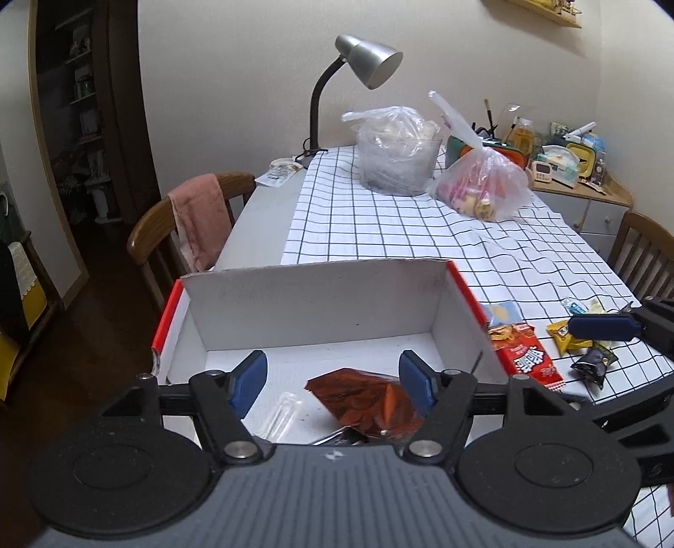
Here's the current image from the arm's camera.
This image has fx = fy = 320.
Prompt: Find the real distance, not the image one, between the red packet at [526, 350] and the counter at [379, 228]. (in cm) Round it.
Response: around 36 cm

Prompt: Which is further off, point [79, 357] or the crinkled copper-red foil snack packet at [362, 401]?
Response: point [79, 357]

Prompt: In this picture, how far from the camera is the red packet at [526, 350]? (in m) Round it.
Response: around 0.31 m

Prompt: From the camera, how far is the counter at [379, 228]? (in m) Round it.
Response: around 0.59 m

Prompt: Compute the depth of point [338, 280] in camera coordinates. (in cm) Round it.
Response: around 32 cm

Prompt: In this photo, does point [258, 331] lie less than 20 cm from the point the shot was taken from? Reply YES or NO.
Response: NO

